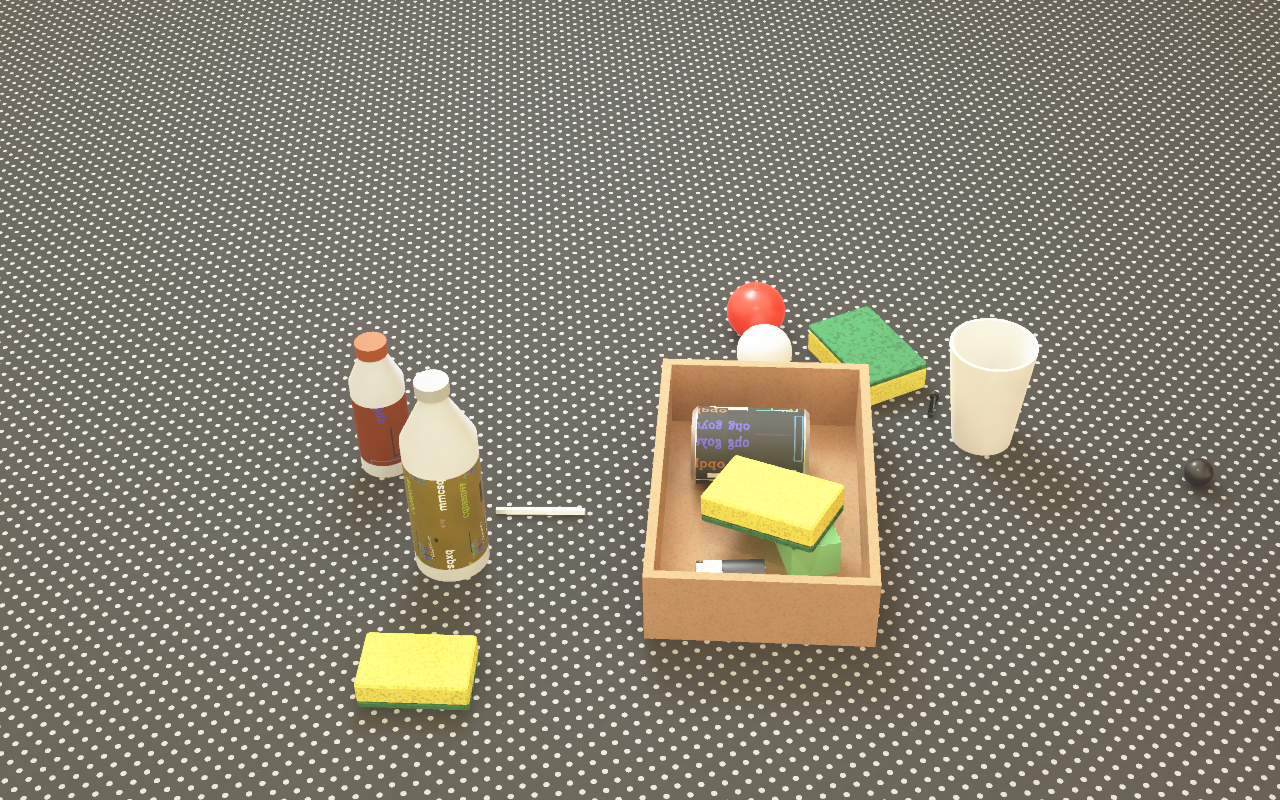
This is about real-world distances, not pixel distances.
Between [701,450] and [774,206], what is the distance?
0.521 metres

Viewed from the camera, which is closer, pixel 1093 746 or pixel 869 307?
pixel 1093 746

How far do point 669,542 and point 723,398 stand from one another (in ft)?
0.598

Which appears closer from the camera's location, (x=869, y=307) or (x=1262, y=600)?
(x=1262, y=600)

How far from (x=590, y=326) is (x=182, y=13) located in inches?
38.40

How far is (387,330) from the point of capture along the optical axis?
1.818 metres

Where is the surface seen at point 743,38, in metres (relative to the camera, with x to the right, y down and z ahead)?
(0.143, -0.499, 2.323)

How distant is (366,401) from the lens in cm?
157.3

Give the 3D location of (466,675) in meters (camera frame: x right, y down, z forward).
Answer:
(-0.144, 0.229, 1.399)

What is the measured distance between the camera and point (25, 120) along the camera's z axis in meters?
2.186

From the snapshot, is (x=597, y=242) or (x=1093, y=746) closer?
(x=1093, y=746)

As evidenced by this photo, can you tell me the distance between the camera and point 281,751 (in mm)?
1375

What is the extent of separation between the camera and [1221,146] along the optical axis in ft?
6.815

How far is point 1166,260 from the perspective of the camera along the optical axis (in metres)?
1.890

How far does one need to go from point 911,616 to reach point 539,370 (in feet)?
1.626

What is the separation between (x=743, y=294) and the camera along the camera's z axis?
5.786 feet

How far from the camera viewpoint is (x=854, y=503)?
1.587 meters
